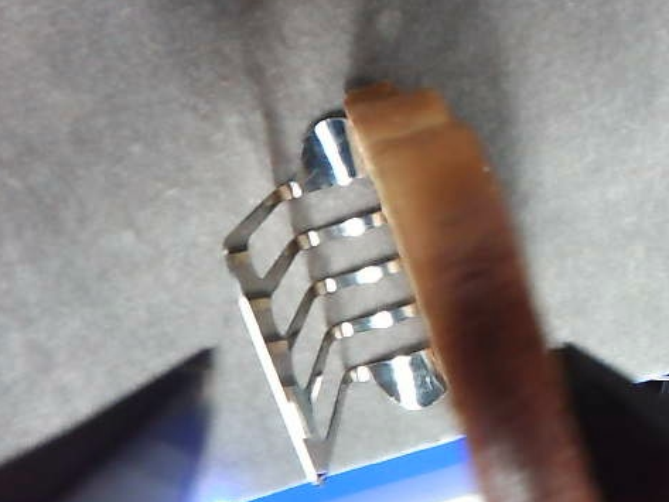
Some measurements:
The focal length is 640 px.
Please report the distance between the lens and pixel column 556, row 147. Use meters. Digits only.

0.228

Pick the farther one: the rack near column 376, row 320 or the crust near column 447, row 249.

rack

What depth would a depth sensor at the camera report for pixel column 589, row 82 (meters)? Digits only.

0.222

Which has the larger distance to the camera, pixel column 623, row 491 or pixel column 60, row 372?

pixel column 60, row 372

